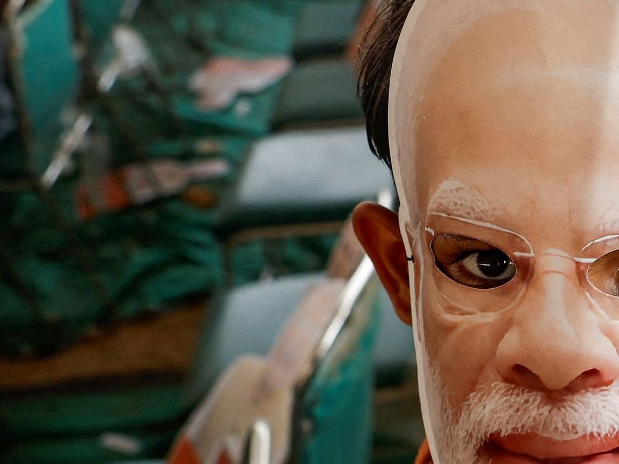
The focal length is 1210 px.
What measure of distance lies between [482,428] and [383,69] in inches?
8.8

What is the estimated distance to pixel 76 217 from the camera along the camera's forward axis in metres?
3.54

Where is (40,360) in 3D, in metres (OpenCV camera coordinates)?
(-0.61, 0.30, 2.95)

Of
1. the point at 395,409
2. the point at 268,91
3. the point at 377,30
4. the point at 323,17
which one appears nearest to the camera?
the point at 377,30

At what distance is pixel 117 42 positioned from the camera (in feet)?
12.2

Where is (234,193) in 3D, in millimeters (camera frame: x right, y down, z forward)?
(-142, -74, 2479)

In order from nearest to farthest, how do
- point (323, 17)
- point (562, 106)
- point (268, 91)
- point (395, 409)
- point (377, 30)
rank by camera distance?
point (562, 106) < point (377, 30) < point (395, 409) < point (323, 17) < point (268, 91)

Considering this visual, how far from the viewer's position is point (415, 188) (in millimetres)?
610

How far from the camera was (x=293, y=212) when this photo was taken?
7.75ft

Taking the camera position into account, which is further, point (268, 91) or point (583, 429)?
point (268, 91)

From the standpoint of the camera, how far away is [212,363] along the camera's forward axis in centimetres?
194

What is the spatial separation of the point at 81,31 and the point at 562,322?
8.74 ft

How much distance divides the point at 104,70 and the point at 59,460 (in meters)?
1.26

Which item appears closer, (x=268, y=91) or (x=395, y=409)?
(x=395, y=409)

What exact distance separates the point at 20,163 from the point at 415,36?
2333mm

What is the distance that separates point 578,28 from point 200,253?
9.01 feet

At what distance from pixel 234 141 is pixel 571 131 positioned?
339 centimetres

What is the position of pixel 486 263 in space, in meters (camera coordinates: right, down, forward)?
(0.09, 0.02, 0.59)

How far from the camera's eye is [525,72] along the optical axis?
57 centimetres

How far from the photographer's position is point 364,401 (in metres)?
1.49

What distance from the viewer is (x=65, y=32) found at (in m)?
2.77

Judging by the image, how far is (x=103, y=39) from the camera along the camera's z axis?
3.35 metres

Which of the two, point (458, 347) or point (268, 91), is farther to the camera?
point (268, 91)
